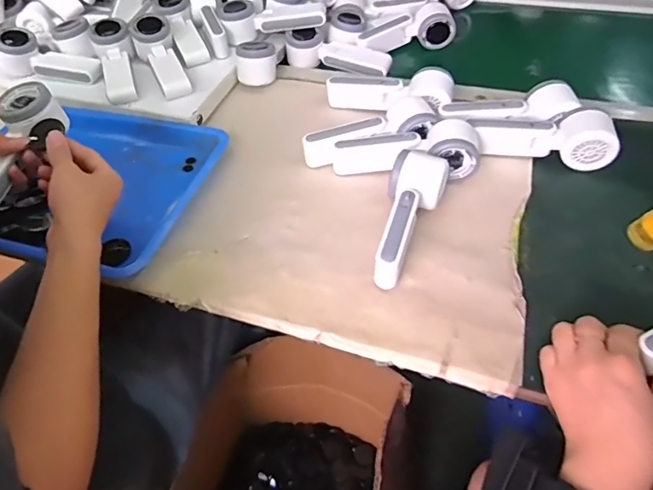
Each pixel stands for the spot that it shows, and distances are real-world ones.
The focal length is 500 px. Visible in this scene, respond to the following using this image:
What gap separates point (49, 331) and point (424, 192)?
380 millimetres

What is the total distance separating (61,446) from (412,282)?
12.87 inches

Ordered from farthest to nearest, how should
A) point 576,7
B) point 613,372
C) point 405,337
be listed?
point 576,7 → point 405,337 → point 613,372

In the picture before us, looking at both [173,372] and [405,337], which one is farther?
[173,372]

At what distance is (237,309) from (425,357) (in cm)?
18.1

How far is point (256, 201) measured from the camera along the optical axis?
58.5 cm

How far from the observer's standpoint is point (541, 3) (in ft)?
3.005

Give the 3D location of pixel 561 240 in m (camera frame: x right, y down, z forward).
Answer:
(0.246, -0.006, 0.544)

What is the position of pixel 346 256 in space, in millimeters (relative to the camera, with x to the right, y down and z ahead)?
(20, 12, 522)

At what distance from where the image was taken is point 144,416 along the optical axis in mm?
557

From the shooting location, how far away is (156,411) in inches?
22.97

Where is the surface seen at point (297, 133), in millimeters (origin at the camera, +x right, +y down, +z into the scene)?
(-39, -152, 668)

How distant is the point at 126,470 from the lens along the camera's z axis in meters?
0.501

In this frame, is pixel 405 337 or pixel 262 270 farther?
pixel 262 270

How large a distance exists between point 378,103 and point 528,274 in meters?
0.306

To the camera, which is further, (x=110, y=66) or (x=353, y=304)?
(x=110, y=66)

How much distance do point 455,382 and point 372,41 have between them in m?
0.552

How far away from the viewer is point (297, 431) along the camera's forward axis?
100.0 cm

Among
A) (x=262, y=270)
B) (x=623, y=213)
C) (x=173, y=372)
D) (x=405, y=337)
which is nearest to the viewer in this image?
(x=405, y=337)

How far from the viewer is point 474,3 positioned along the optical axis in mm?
922

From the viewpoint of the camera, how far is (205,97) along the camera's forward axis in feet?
2.205

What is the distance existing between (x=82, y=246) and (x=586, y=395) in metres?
0.418

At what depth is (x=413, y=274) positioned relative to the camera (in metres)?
0.509
